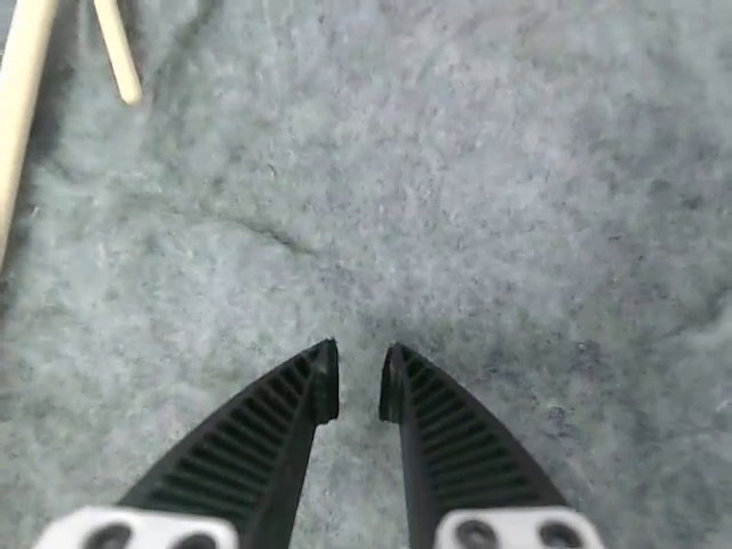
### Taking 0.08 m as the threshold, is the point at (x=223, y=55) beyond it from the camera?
yes

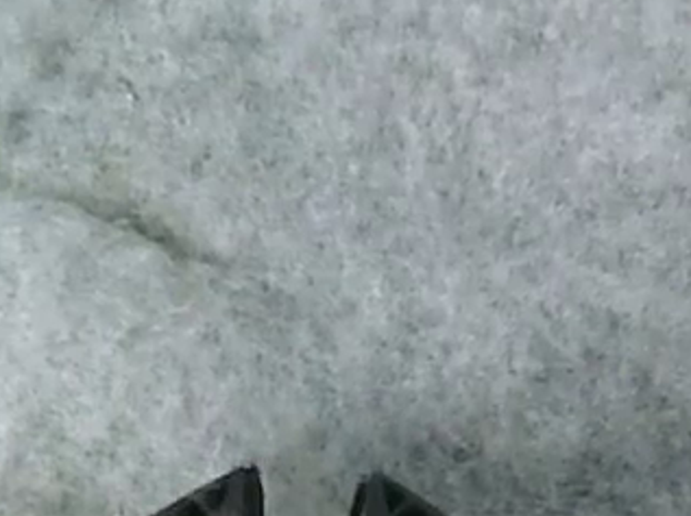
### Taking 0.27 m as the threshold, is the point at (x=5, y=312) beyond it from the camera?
no

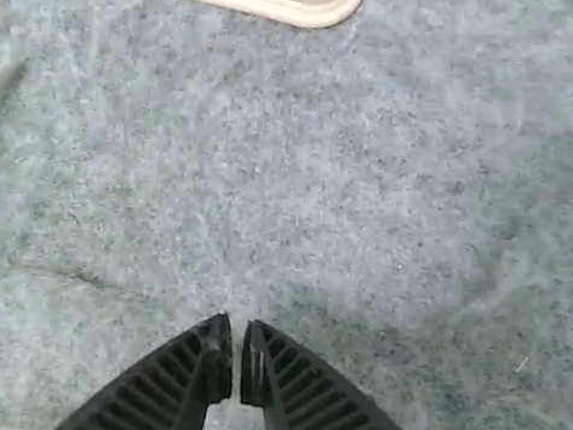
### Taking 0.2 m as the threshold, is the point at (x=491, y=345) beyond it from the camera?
no

